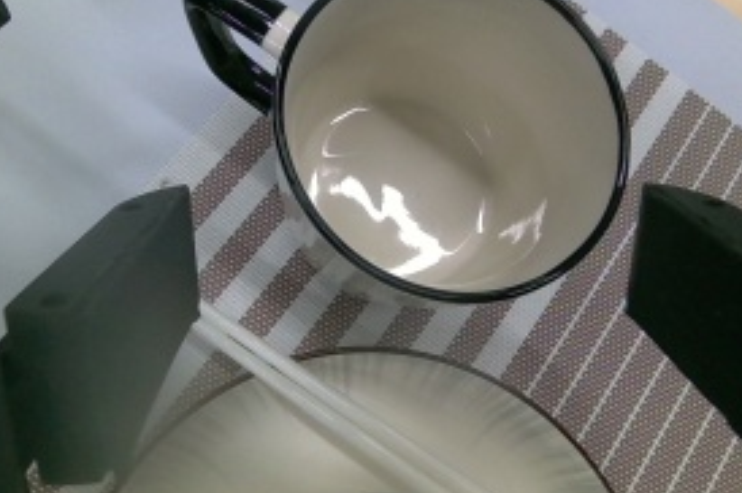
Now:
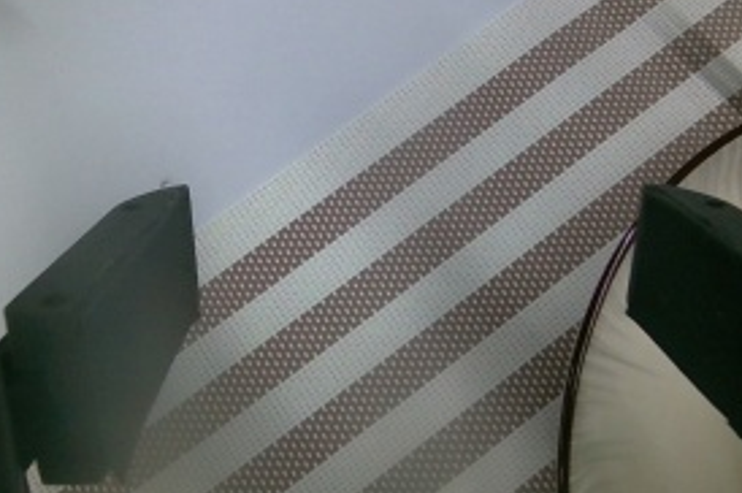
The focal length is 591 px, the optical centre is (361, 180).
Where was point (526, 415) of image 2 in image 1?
out of view
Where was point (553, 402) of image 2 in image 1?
out of view
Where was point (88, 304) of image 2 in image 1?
on the gripper
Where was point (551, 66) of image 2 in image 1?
hidden
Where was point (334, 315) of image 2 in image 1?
out of view
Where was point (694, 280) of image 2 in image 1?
on the gripper
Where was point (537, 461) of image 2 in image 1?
out of view
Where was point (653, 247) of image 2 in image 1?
on the gripper
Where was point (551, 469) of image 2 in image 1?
out of view
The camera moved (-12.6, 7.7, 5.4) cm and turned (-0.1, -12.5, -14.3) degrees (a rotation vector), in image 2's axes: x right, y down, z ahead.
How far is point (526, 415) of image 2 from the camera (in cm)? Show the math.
In image 1: out of view, so can't triangulate
Depth by eye ≈ 15.3 cm
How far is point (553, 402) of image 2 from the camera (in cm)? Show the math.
In image 1: out of view, so can't triangulate
Depth by eye ≈ 15.4 cm
